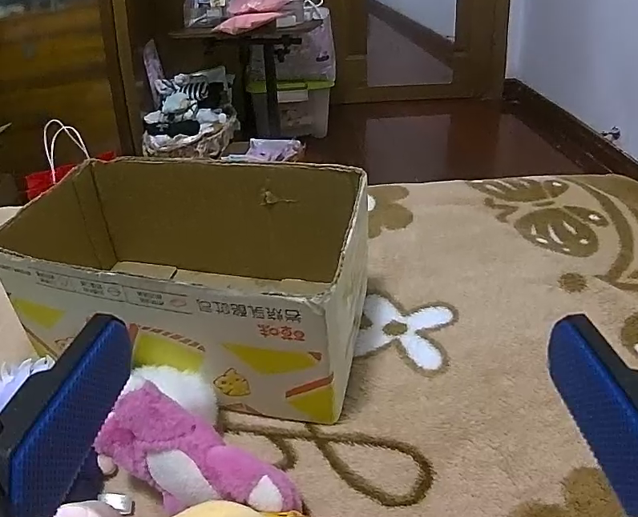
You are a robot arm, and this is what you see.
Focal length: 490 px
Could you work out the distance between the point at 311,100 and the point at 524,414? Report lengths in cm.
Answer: About 141.2 cm
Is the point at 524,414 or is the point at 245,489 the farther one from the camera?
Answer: The point at 524,414
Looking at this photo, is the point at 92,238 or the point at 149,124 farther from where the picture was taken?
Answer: The point at 149,124
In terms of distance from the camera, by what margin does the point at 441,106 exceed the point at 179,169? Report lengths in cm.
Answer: About 161.9 cm
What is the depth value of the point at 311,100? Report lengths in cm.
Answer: About 154.3 cm
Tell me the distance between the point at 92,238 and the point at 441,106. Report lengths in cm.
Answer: About 184.9 cm
